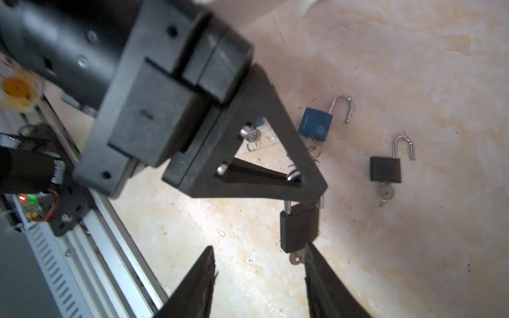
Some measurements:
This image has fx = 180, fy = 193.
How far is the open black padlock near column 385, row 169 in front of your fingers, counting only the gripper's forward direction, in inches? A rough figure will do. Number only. 5
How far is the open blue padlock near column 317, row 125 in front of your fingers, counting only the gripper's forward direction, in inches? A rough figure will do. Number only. 7
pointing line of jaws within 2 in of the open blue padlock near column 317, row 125 no
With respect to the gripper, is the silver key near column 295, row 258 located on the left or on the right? right
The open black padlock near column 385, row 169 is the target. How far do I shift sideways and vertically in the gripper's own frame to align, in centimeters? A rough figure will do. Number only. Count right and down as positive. [16, 2]
